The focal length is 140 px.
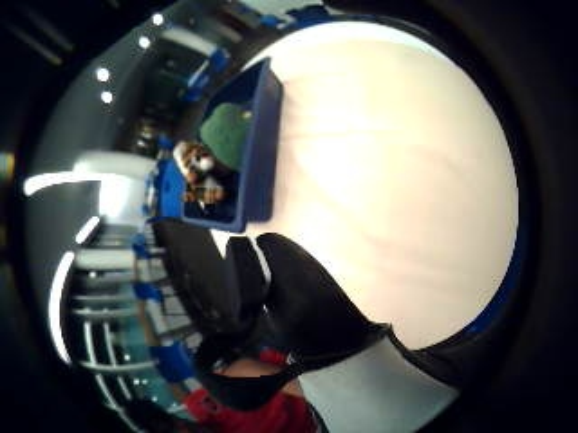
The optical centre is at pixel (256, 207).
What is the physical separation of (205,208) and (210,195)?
0.196ft

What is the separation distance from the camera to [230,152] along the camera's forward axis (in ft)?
0.828

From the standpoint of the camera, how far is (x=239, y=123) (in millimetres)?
238

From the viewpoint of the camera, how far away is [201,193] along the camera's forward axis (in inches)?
13.15

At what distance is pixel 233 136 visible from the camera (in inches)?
9.48

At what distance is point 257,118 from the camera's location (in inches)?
7.88

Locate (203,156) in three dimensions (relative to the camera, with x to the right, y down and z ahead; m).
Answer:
(-0.136, -0.130, 0.329)

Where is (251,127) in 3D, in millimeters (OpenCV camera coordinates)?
(-8, -126, 200)

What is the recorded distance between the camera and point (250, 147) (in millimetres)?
197

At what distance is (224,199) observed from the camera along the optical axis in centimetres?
35.8

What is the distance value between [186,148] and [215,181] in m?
0.118

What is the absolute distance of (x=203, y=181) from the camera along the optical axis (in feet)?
1.113

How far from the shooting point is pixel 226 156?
25.6 cm

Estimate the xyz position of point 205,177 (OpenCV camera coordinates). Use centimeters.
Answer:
(-13.2, -7.6, 34.2)
